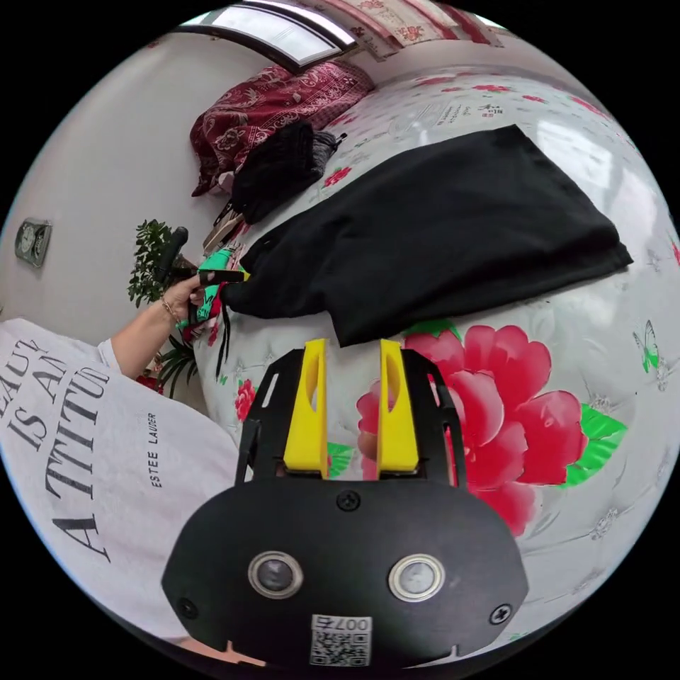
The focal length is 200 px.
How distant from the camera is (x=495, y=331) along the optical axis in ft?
0.587

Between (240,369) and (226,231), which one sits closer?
(240,369)

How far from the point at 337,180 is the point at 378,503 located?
2.210 feet

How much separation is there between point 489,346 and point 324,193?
58.2 centimetres

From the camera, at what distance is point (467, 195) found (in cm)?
20.1

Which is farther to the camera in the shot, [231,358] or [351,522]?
[231,358]

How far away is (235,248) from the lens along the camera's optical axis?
2.527ft

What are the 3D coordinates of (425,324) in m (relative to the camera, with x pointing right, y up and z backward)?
(0.102, 0.028, -0.232)

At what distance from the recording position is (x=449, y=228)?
218 mm

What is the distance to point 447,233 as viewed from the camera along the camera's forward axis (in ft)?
0.710

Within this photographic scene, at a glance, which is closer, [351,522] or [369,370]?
[351,522]

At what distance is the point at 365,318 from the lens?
0.250 m

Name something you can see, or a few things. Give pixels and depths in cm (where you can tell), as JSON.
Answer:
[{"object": "red blanket", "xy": [278, 93]}, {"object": "shorts", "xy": [439, 226], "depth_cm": 22.2}, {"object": "plant", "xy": [144, 263]}]

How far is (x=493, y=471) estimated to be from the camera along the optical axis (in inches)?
5.51

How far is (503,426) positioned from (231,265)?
977mm

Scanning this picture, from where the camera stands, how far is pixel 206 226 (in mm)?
1239

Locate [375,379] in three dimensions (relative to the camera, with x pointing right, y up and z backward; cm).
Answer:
(4.3, -4.1, -24.9)

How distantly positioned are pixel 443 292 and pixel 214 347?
2.404 ft
